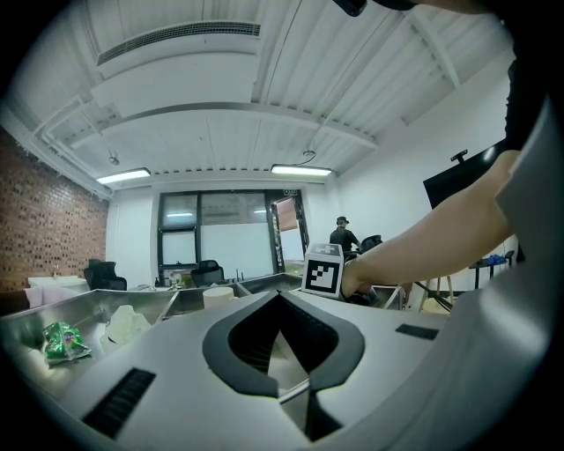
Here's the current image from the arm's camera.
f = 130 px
> What's the camera's distance to the surface at x=307, y=204?
11.4 feet
> In this picture, how far from the camera is the surface at x=281, y=277?
1.9 feet
> How far is the surface at x=322, y=292 from me, looking through this camera?
0.7 feet
> Using depth, how far is the surface at x=243, y=133 from the surface at x=270, y=223?
6.5 feet
> Need depth of the surface at x=247, y=190 from the camera.
10.5 feet
> What depth does the camera see the surface at x=243, y=133 at?
6.1 feet
